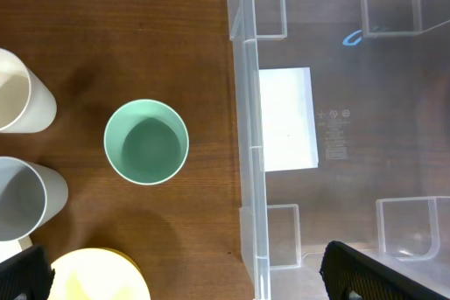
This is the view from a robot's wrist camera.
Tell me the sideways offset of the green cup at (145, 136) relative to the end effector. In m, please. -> 0.052 metres left
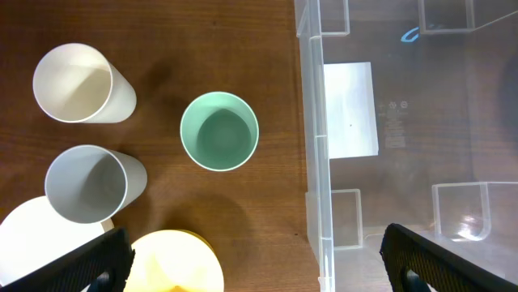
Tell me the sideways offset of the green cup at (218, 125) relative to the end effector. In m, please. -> 0.052 metres left
